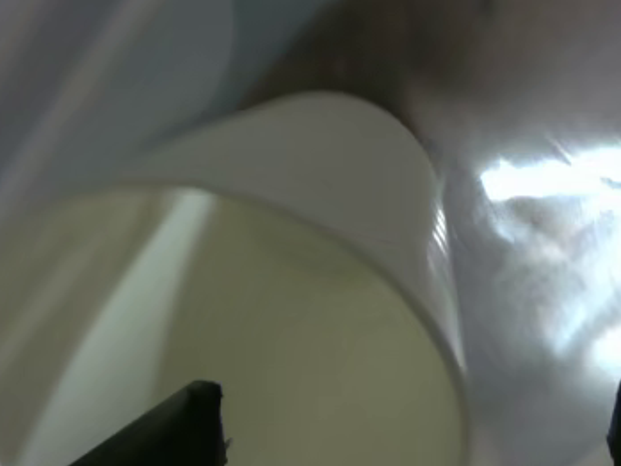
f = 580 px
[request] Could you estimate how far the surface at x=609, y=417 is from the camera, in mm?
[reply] 176
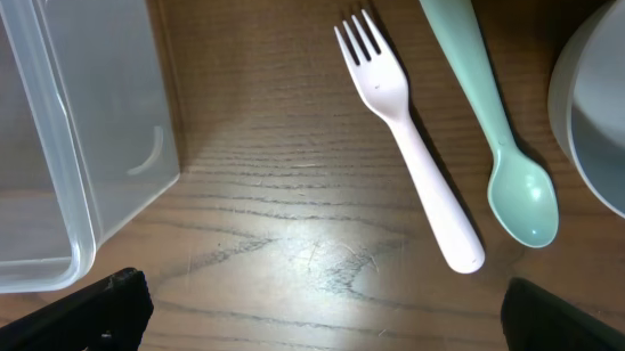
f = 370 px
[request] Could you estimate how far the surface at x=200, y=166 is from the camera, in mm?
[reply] 230
